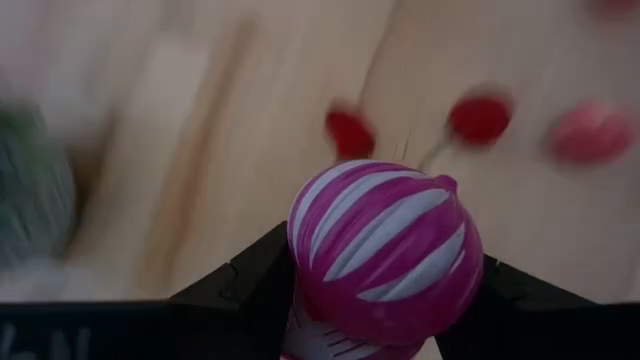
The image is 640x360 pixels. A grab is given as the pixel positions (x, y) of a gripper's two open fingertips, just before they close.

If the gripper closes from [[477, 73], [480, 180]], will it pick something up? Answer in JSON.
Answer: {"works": true}

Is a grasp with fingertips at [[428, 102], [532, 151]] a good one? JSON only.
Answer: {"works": false, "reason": "blocked"}

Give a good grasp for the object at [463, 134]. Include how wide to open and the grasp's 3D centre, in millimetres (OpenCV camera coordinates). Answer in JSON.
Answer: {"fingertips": [[475, 81], [481, 172]], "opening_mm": 44, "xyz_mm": [74, -27, 152]}

